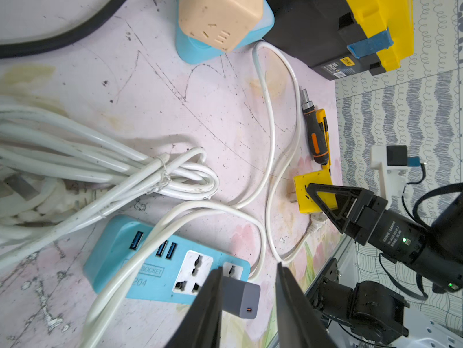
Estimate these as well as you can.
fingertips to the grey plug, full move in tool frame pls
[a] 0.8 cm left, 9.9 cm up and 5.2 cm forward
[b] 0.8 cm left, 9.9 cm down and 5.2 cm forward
[b] 0.8 cm left, 9.9 cm down and 5.2 cm forward

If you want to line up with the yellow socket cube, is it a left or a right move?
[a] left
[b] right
[b] right

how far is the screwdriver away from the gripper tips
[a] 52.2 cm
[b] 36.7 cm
[b] 36.7 cm

